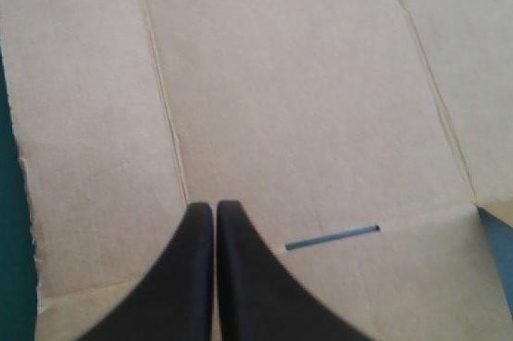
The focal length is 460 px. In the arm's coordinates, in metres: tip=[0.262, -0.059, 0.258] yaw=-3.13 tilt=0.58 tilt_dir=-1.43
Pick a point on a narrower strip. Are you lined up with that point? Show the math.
Narrower strip: pixel (350, 233)
Where the gripper would land: (239, 223)
Error right in the picture ≈ 0.069 m
Error up in the picture ≈ -0.007 m
Picture right, in the arm's axes = (cos(yaw), sin(yaw)) = (cos(-3.13), sin(-3.13)) = (-1.000, -0.012)
Picture up, in the arm's axes = (-sin(yaw), cos(yaw)) = (0.012, -1.000)
Move = error right × picture right + error up × picture up = 0.069 × (-1.000, -0.012) + (-0.007) × (0.012, -1.000) = (-0.069, 0.006) m
Goal = tip + move = (0.262, -0.059) + (-0.069, 0.006) = (0.193, -0.053) m
Distance to move = √((-0.069)² + 0.006²) = 0.069 m
Lined up (within 0.02 m)? 0.069 ≥ 0.02, so no
